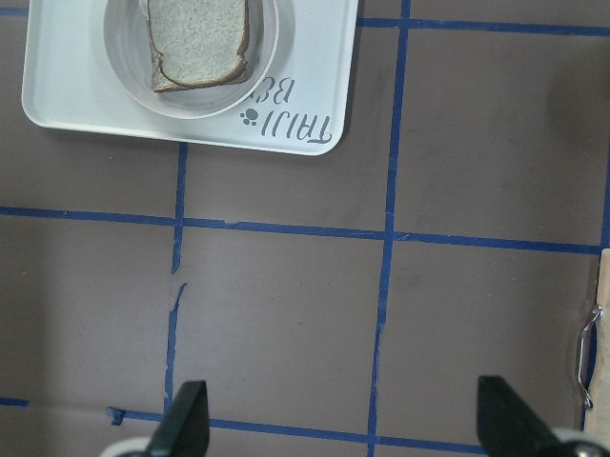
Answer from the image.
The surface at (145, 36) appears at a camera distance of 511 mm.
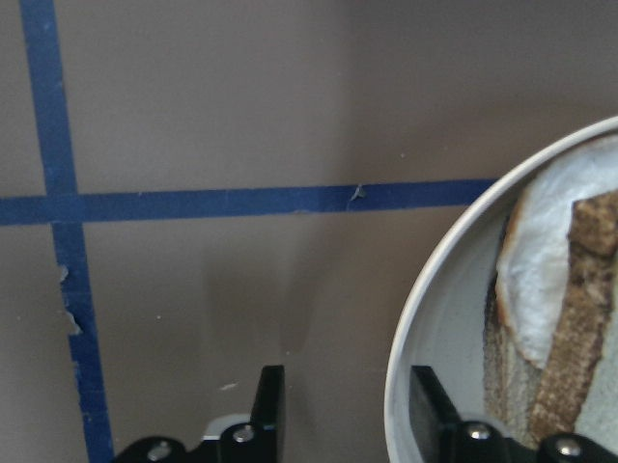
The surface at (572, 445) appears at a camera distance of 103 mm.
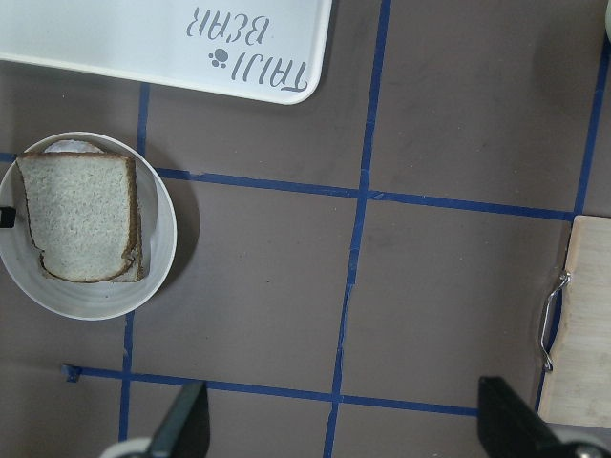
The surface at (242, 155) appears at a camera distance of 482 mm.
